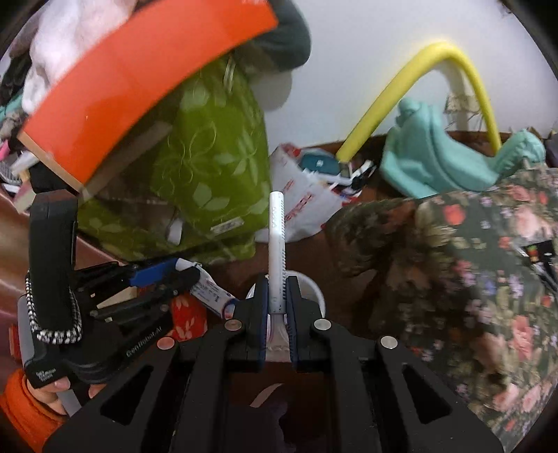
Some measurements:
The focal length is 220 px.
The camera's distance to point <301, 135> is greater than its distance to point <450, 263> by 24in.
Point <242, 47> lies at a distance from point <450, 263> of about 22in.
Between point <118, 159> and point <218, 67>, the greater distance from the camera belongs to point <218, 67>.
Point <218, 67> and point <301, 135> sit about 21in from each other.
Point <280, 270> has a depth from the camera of 5in.
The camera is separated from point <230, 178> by 11in.
